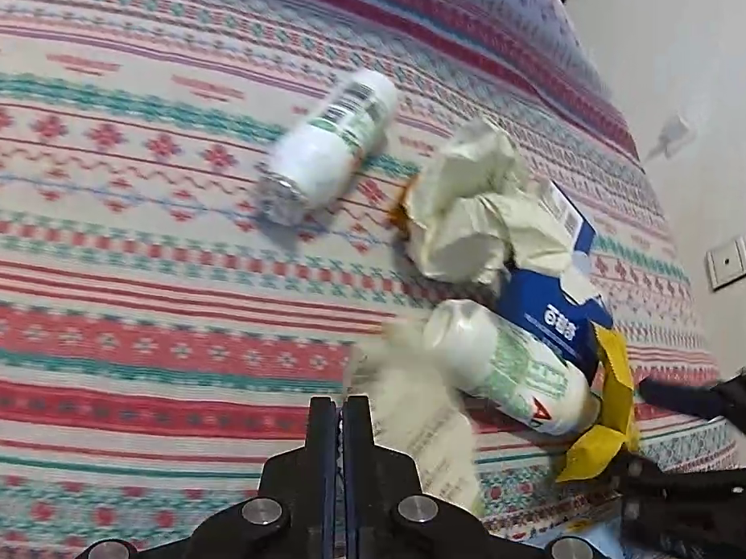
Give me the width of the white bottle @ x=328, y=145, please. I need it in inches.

1.4 inches

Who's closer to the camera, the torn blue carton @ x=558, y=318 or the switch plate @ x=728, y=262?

the torn blue carton

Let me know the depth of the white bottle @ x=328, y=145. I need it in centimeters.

21.9 centimeters

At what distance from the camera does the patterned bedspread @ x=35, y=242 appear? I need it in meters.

0.169 meters

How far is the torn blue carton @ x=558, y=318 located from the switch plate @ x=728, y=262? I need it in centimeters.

76.6 centimeters

